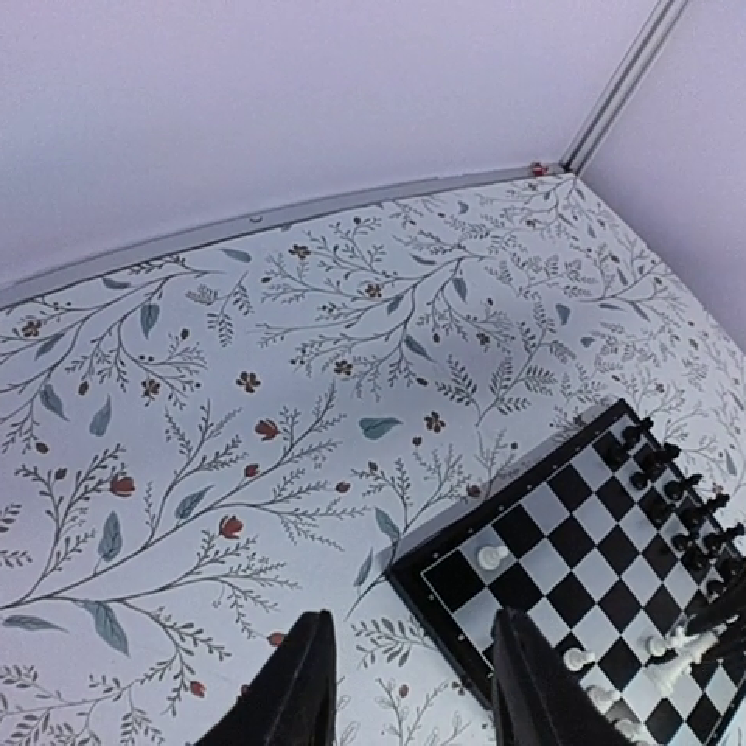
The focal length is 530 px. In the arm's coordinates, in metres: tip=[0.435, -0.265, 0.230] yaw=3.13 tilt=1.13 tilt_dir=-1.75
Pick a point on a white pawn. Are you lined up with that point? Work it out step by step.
White pawn: pixel (491, 555)
Where the gripper would land if lowered vertically: (281, 682)
Gap right in the image ~ 0.125 m
Gap up in the image ~ 0.088 m
Image right, in the arm's axes = (cos(yaw), sin(yaw)) = (cos(3.13), sin(3.13)) = (-1.000, 0.012)
Image up, in the arm's axes = (-sin(yaw), cos(yaw)) = (-0.012, -1.000)
Move = gap right * image right + gap up * image up = 0.125 * (-1.000, 0.012) + 0.088 * (-0.012, -1.000) = (-0.126, -0.086) m
Goal = tip + move = (0.435, -0.265) + (-0.126, -0.086) = (0.309, -0.351) m
Length of the move = sqrt((-0.126)**2 + (-0.086)**2) = 0.153 m
Lined up (within 0.02 m)? 0.153 >= 0.02, so no
